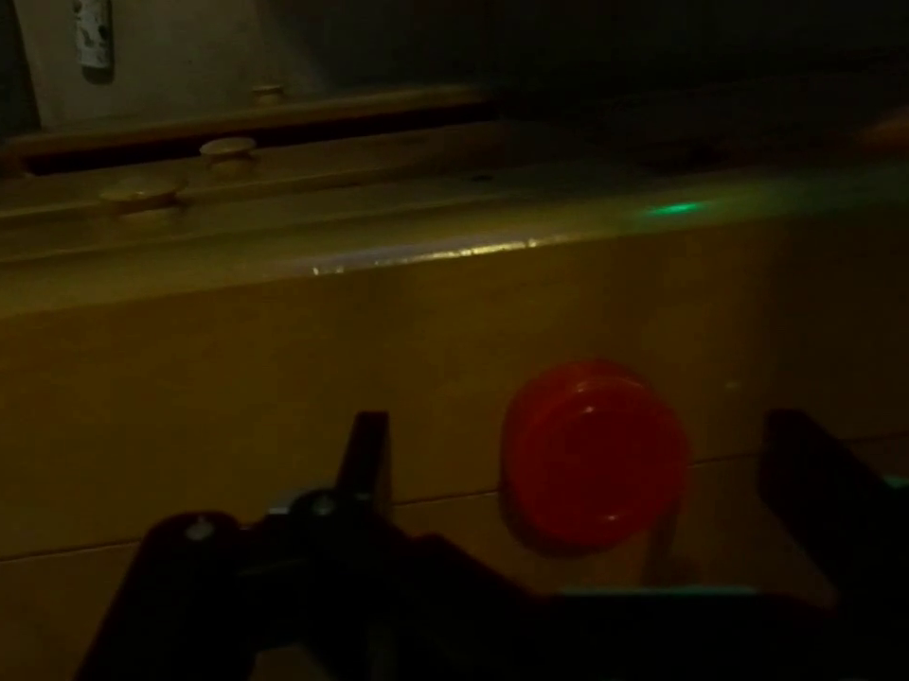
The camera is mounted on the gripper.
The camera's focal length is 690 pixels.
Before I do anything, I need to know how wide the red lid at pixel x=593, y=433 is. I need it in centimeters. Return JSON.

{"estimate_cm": 5.3}

